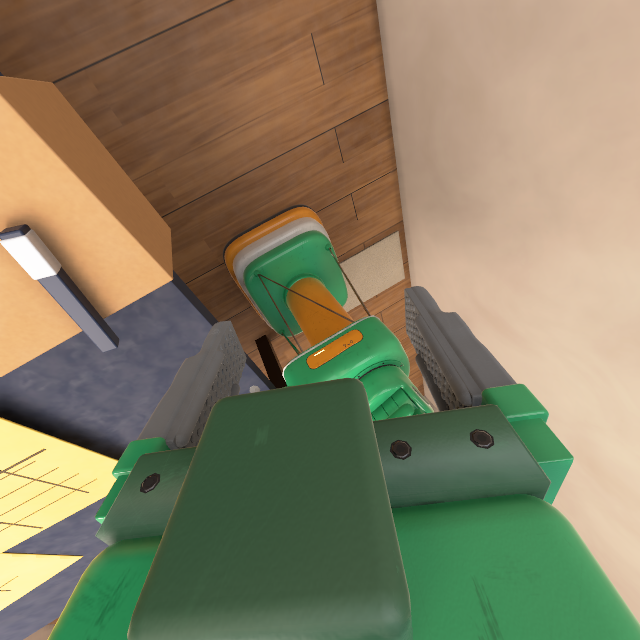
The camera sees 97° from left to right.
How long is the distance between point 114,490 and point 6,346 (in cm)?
36.4

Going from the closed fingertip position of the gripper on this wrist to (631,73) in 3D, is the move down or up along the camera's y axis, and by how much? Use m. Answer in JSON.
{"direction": "up", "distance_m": 0.474}

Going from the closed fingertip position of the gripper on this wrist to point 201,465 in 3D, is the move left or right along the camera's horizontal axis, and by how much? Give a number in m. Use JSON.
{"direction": "left", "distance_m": 0.019}

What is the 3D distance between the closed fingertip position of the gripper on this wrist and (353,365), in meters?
0.52

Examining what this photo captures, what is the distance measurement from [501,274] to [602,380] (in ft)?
1.56

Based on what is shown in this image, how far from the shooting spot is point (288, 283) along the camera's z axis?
1.11 metres

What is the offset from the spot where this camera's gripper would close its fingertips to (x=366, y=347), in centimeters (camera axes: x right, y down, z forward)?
(11.2, 6.3, 51.9)

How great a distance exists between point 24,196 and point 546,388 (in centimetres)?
162.3

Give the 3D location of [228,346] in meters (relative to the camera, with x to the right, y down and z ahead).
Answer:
(-0.048, 0.014, 0.146)

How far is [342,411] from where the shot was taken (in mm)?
49

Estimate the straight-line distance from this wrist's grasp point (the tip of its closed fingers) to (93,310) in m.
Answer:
0.30

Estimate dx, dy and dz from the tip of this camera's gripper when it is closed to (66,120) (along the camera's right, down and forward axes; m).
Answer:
(-0.273, -0.218, 0.145)

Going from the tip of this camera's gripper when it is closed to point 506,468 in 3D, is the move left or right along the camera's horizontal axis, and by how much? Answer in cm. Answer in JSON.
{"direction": "right", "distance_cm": 3.7}

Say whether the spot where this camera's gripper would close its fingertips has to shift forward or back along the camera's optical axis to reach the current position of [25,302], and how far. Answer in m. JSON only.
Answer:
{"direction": "forward", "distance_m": 0.133}

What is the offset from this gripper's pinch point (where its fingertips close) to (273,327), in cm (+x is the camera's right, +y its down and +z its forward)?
(-20.4, 3.0, 107.3)

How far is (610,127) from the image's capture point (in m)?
0.60

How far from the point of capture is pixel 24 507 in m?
0.66

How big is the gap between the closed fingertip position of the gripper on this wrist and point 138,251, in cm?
25.9

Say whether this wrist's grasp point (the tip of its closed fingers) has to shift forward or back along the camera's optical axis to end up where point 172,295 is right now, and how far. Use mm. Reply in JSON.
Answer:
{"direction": "forward", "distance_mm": 375}

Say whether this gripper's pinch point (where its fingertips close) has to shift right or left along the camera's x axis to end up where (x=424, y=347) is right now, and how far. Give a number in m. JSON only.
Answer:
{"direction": "right", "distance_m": 0.047}
